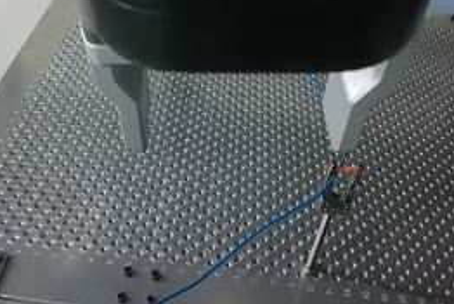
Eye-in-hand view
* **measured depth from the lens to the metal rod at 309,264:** 0.580 m
